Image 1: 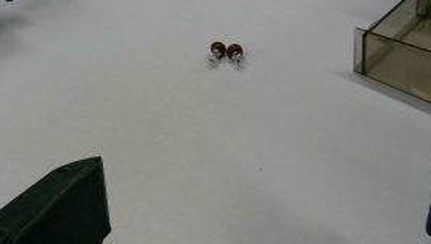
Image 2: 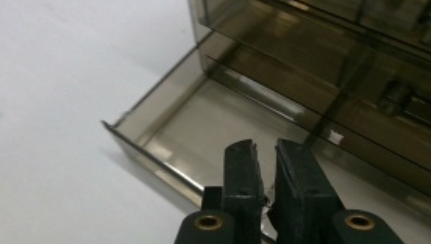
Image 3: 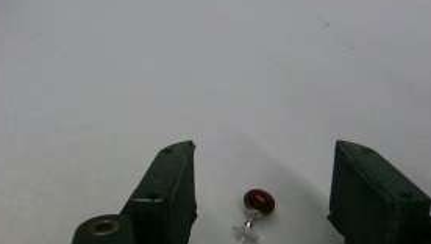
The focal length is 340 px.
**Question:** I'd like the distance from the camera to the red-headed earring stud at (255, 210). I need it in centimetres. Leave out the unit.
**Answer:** 11.7

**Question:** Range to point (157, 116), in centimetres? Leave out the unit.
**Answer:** 15.7

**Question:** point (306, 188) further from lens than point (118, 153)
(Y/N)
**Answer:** N

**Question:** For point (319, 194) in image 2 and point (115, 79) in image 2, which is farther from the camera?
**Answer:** point (115, 79) in image 2

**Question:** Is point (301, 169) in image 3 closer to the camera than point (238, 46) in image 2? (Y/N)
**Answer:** Y

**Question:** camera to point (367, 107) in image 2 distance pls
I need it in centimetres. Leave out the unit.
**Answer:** 13.9

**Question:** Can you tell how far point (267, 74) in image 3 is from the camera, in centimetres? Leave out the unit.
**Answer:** 16.1

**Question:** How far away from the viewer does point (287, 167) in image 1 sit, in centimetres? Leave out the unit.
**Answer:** 16.7

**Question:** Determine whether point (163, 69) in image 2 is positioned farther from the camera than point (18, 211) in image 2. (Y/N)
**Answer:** Y

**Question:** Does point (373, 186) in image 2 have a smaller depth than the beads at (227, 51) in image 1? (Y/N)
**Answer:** Y

